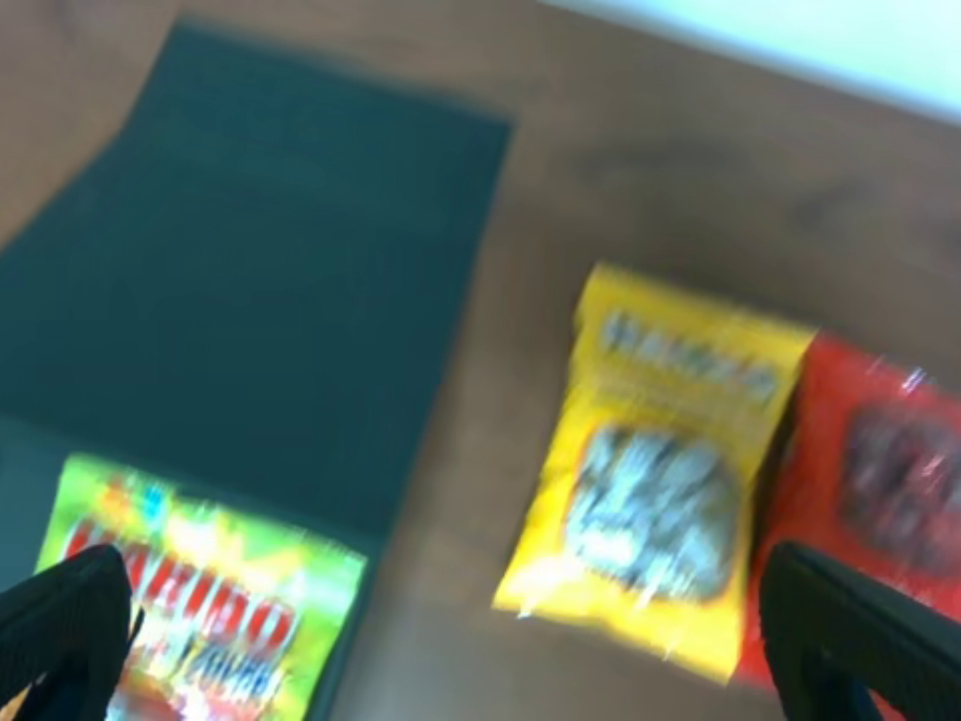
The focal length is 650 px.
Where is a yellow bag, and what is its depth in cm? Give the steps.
Position in the image: (629, 561)
Edge pixels: (614, 634), (710, 299)
Size in the image = sqrt((710 - 614)^2 + (634 - 299)^2) = 348 px
Physical size: about 17.1 cm
Depth = focal length * physical size / size in the image = 650 * 17.1 / 348 = 31.9 cm
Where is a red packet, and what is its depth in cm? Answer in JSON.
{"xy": [883, 493], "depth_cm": 30.3}
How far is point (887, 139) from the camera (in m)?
0.380
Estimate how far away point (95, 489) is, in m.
0.291
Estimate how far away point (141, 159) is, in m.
0.334
